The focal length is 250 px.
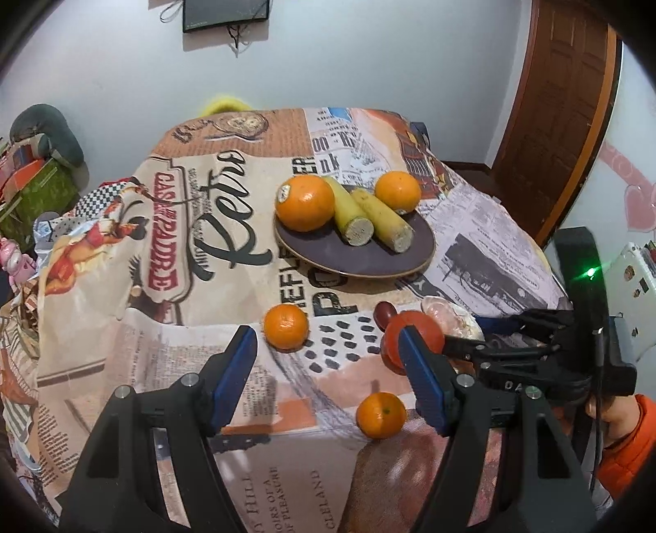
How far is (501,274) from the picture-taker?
278mm

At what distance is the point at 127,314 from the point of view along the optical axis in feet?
0.57

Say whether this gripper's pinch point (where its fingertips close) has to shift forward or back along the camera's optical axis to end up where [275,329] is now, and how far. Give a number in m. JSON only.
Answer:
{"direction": "forward", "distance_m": 0.055}

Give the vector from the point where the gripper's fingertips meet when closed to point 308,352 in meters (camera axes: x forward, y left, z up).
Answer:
(0.067, 0.017, -0.038)

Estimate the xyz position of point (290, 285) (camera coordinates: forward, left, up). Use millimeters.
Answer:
(244, 38, -21)

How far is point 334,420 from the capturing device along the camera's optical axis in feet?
0.52

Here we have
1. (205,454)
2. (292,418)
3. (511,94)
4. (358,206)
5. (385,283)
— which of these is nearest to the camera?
(205,454)

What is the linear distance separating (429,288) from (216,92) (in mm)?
1281

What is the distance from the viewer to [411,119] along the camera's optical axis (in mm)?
1386

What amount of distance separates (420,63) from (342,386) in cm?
166.8

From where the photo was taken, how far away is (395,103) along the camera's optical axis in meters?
1.27

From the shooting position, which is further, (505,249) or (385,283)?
(505,249)

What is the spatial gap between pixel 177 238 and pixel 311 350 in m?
0.22

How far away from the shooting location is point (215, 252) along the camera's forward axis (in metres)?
0.26

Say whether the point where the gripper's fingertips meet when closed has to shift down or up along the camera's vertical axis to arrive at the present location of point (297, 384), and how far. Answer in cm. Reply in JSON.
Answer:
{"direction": "down", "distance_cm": 5.7}

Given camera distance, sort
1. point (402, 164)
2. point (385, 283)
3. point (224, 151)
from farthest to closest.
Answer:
1. point (402, 164)
2. point (224, 151)
3. point (385, 283)

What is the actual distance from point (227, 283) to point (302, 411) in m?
0.14

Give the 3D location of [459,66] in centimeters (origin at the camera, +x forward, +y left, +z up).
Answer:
(112.1, -87.1, 132.0)

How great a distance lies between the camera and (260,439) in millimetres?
140

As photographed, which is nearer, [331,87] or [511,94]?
[331,87]

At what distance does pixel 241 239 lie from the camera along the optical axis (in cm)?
27.8

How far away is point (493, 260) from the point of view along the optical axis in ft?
0.97

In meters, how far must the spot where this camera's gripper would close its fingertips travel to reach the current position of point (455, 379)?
0.07

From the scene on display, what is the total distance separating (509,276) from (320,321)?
0.26 meters

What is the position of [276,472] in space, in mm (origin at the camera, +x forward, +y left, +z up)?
(121, 35, -137)

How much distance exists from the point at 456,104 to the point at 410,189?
5.521ft

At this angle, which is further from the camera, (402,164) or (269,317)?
(402,164)
